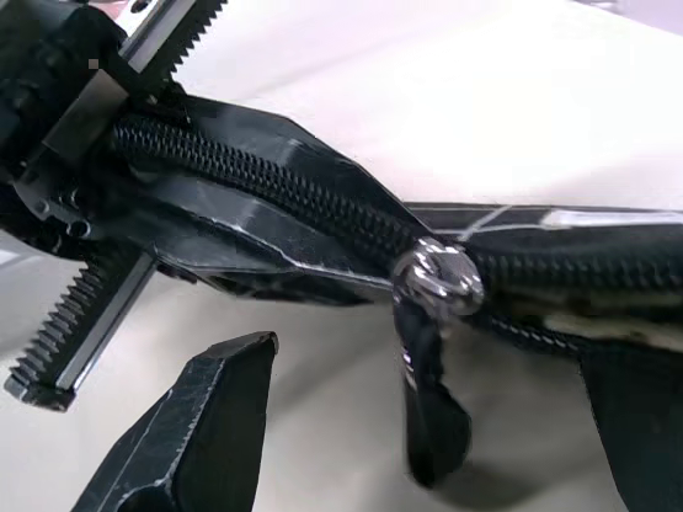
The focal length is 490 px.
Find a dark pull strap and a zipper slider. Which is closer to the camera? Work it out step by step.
Dark pull strap: pixel (433, 424), depth: about 8.9 cm
Zipper slider: pixel (433, 278), depth: about 6.8 cm
Depths: 6.8 < 8.9
Closer to the camera: zipper slider
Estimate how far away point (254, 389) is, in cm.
8.4
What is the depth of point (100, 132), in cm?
9.1
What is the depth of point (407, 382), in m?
0.081
